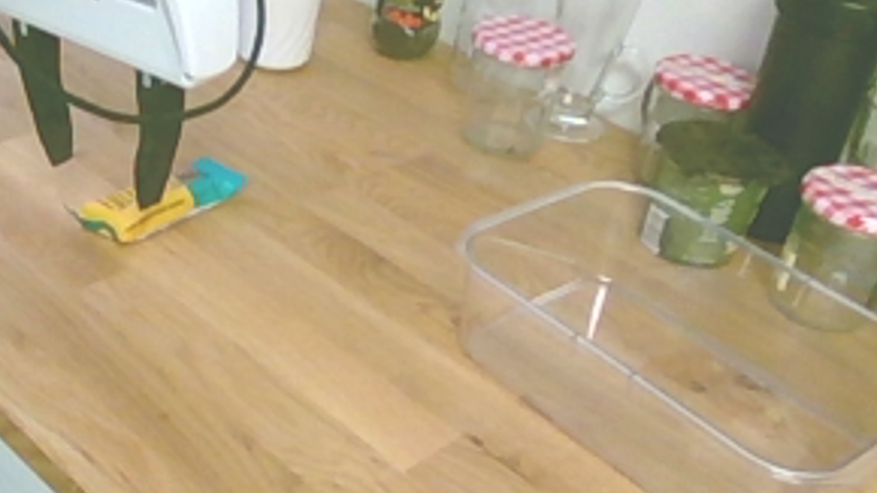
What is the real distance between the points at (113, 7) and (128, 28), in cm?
1.5
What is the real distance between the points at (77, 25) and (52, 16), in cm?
2.1
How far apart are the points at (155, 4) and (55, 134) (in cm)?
16.1
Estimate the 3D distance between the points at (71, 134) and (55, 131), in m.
0.014
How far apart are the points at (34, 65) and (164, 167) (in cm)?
10.9
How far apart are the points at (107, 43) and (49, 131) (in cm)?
10.6
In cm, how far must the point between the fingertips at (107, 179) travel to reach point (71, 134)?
4.4
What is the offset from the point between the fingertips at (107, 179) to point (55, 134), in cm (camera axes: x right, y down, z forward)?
-3.4, -3.0, 0.5
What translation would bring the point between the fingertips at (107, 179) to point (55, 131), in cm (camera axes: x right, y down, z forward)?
-3.4, -3.2, 0.4
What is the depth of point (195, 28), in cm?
61.9
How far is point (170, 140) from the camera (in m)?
0.707
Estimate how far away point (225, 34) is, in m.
0.638
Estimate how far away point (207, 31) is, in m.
0.627
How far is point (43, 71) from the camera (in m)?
0.734
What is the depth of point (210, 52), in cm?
63.4
